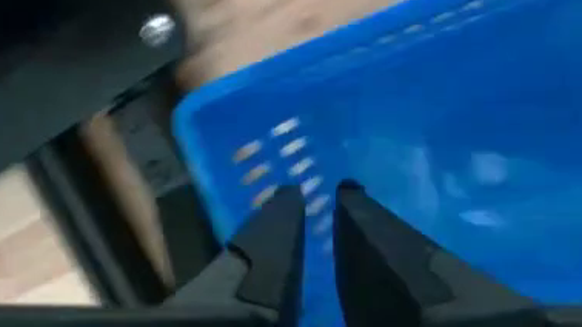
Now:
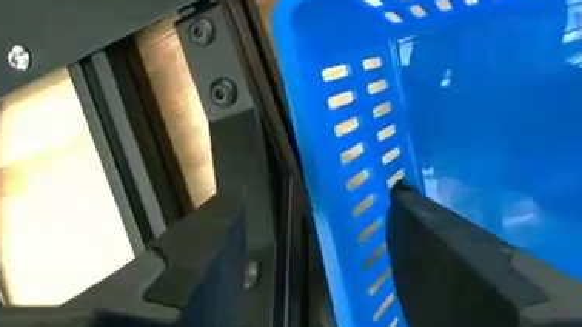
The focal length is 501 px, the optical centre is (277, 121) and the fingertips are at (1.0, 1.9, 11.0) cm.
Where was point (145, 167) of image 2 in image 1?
[103, 243]
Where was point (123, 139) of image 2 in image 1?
[78, 219]
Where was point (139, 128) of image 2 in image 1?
[92, 207]
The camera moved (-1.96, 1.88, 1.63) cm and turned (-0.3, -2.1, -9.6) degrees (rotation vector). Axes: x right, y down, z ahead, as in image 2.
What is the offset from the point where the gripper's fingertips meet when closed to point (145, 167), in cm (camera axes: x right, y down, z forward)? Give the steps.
Match in image 1: (103, 243)
Lens distortion: small
Corrected for the turn = (103, 243) rotated by (0.3, 2.1, 9.6) degrees = (106, 210)
Shift in y = 210 - 167 = 43 px
Pixels from centre = 210 - 121 = 89 px
Depth = (focal length * move down - pixels from centre * move ahead) / shift = (501 * 1.88 - 89 * 1.63) / 43 = (941.88 - 145.07) / 43 = 796.81 / 43 = 18.5 cm
Right of the camera = (x - centre x) * depth / focal length = (145 - 277) * 18.5 / 501 = -4.9 cm
Down from the camera = (y - centre y) * depth / focal length = (167 - 121) * 18.5 / 501 = 1.7 cm
From the fingertips = (right, down, depth) - fingertips = (-4.9, 1.7, 18.5) - (1.0, 1.9, 11.0) = (-5.9, -0.2, 7.5) cm
Is that point where the fingertips would close? no
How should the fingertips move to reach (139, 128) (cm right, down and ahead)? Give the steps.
Match in image 1: (92, 207)
Lens distortion: small
Corrected for the turn = (92, 207) rotated by (0.3, 2.1, 9.6) degrees = (101, 173)
Shift in y = 173 - 128 = 45 px
Pixels from centre = 173 - 121 = 52 px
Depth = (focal length * move down - pixels from centre * move ahead) / shift = (501 * 1.88 - 52 * 1.63) / 45 = (941.88 - 84.76) / 45 = 857.12 / 45 = 19.0 cm
Right of the camera = (x - centre x) * depth / focal length = (139 - 277) * 19.0 / 501 = -5.2 cm
Down from the camera = (y - centre y) * depth / focal length = (128 - 121) * 19.0 / 501 = 0.3 cm
From the fingertips = (right, down, depth) - fingertips = (-5.2, 0.3, 19.0) - (1.0, 1.9, 11.0) = (-6.2, -1.6, 8.0) cm
Is that point where the fingertips would close? no
